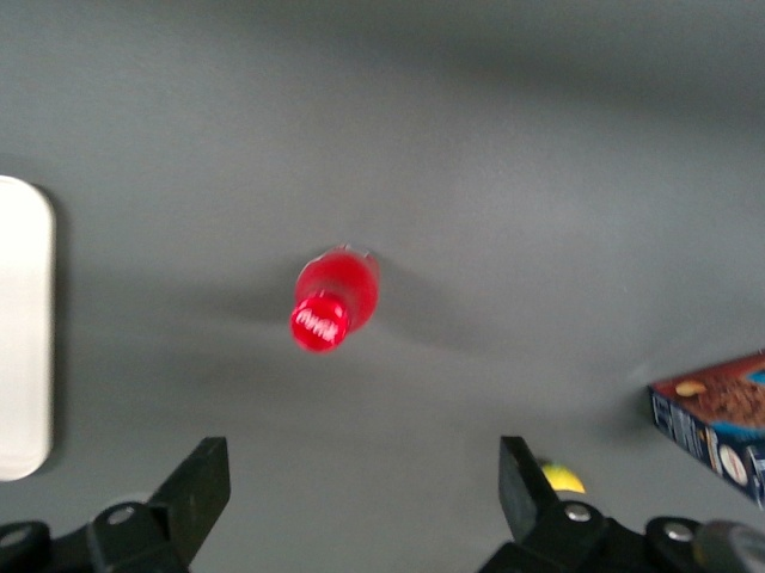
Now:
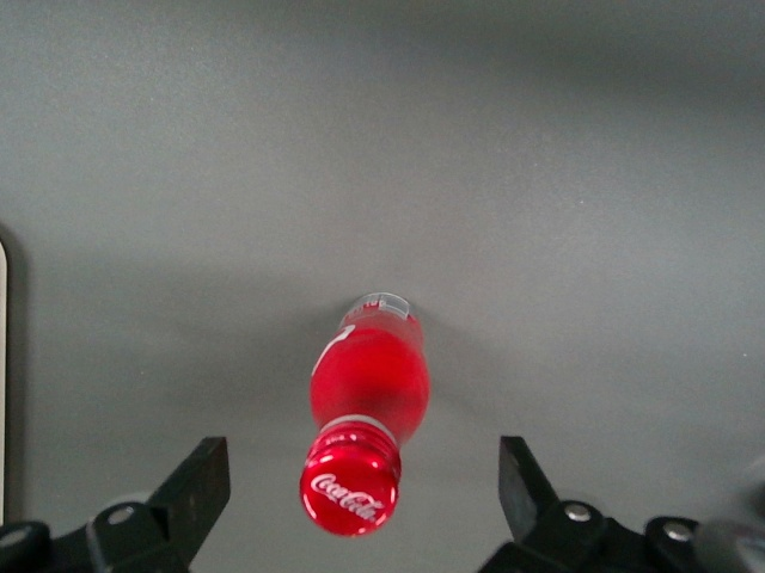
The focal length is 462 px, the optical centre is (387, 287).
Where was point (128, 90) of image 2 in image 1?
[150, 84]
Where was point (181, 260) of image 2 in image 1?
[192, 218]
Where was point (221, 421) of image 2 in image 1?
[224, 346]
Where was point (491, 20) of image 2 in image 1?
[430, 34]
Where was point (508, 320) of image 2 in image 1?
[446, 264]
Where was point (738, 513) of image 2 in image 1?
[623, 412]
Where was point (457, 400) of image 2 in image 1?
[408, 327]
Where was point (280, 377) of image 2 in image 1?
[270, 310]
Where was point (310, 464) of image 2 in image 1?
[296, 314]
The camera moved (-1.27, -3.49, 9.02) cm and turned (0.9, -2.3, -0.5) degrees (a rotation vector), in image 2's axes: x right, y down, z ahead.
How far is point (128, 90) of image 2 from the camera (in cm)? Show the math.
Match in image 1: (150, 84)
Lens distortion: small
Without the rotation = (150, 84) rotated by (-0.9, 2.3, 0.5) degrees = (176, 94)
Parallax in x = 176 - 128 = 48 px
Pixels from centre = 176 - 387 = -211 px
Depth = (focal length * move right - pixels from centre * move ahead) / parallax = (462 * (-1.27) - (-211) * 9.02) / 48 = (-586.74 - (-1903.22)) / 48 = 1316.48 / 48 = 27.4 cm
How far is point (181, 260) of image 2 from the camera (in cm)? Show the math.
Match in image 1: (192, 218)
Lens distortion: small
Without the rotation = (192, 218) rotated by (-0.9, 2.3, 0.5) degrees = (214, 225)
Parallax in y = 225 - 260 = -35 px
Pixels from centre = 225 - 287 = -62 px
Depth = (focal length * move down - pixels from centre * move ahead) / parallax = (462 * (-3.49) - (-62) * 9.02) / (-35) = (-1612.38 - (-559.24)) / (-35) = -1053.14 / (-35) = 30.1 cm
